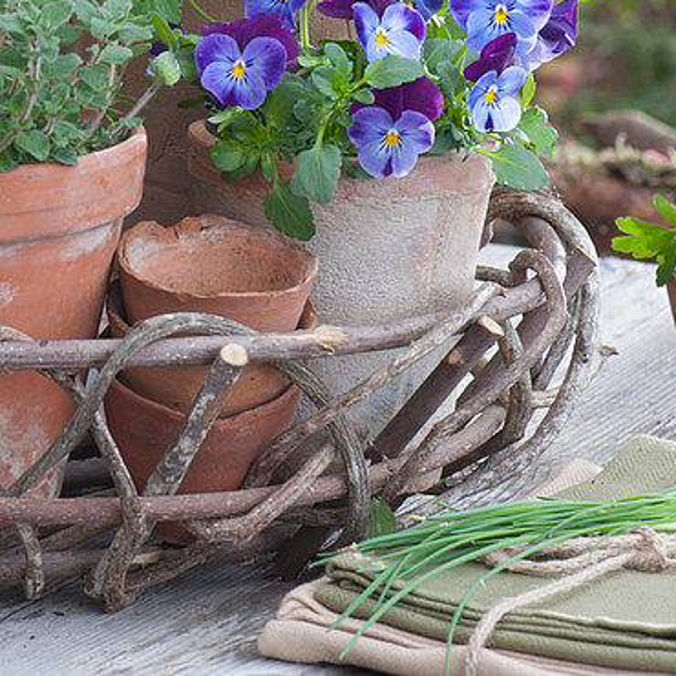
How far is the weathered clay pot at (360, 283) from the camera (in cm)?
233.6
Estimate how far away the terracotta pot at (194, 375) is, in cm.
227.0
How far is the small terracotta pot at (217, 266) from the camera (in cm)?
231.5
